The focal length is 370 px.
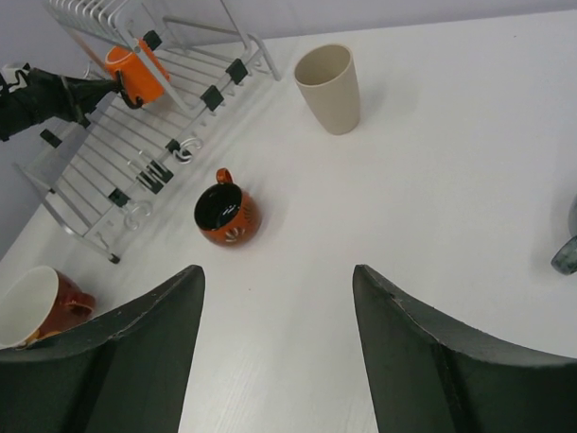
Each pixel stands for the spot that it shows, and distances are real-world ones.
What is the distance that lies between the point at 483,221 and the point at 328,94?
237mm

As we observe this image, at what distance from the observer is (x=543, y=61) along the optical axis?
0.478 m

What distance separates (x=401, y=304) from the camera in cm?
10.0

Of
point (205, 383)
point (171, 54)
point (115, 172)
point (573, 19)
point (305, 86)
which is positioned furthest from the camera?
point (171, 54)

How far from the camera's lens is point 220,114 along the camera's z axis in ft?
2.210

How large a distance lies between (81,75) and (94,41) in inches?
3.36

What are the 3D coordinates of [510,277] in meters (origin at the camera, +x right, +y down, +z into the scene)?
(0.220, 0.060, 0.364)

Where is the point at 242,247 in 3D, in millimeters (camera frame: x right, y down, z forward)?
(-62, 42, 505)

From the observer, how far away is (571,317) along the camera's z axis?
329mm

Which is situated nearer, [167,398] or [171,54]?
[167,398]

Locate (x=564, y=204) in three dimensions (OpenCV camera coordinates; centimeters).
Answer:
(28.5, -1.2, 38.0)

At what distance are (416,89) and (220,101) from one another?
298mm

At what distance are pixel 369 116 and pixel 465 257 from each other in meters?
0.251

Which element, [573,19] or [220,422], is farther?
[573,19]

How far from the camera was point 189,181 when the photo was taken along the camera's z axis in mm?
613

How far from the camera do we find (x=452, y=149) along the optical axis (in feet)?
1.513

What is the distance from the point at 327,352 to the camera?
15.42 inches

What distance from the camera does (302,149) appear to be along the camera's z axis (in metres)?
0.556

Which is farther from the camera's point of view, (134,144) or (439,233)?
(134,144)

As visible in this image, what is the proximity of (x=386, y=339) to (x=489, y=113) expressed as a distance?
461 mm

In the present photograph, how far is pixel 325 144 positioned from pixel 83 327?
19.26 inches

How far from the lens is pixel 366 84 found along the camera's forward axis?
576mm

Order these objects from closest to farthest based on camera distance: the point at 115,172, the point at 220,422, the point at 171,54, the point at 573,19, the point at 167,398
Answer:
the point at 167,398 → the point at 220,422 → the point at 573,19 → the point at 115,172 → the point at 171,54
